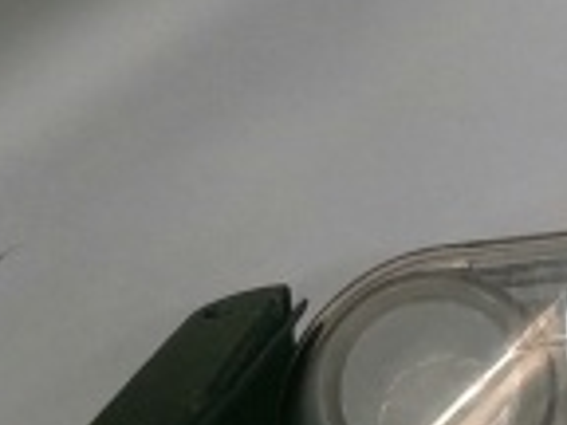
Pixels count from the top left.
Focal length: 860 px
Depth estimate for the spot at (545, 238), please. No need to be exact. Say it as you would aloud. eight centimetres
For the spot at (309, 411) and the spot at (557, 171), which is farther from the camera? the spot at (557, 171)
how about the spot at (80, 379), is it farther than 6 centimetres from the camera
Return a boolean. true
